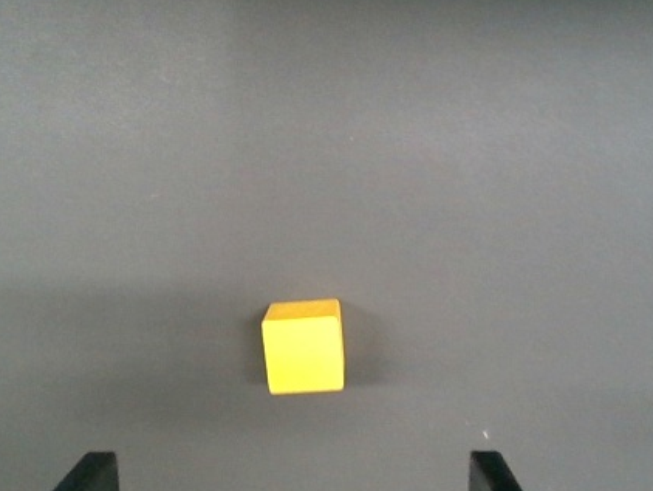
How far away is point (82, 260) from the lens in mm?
436

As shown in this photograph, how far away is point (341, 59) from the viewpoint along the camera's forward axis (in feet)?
1.346

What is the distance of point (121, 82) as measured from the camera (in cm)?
41.8

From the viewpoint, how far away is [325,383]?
1.279ft

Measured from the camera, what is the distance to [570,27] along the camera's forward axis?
0.402 meters

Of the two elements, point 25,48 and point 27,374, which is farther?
point 27,374

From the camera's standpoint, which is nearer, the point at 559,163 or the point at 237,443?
the point at 559,163

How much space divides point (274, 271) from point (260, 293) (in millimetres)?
19

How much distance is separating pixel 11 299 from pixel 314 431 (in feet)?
0.813

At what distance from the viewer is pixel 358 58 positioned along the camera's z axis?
1.344ft

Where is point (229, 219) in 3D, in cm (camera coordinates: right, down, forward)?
(-6.9, -1.9, 42.8)

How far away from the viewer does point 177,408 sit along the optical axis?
0.450m

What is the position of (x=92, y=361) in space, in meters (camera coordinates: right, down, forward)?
(-0.177, 0.088, 0.447)

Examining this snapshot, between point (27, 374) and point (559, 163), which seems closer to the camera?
point (559, 163)

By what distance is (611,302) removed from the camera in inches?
16.80

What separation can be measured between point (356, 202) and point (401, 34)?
4.58 inches

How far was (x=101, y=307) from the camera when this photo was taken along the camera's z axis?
1.446 ft

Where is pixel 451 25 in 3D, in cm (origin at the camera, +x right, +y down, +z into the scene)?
(8.3, -14.7, 40.5)

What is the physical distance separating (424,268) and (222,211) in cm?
15.0

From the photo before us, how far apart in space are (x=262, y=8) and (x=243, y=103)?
6.4 cm

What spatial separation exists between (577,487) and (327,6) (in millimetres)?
394
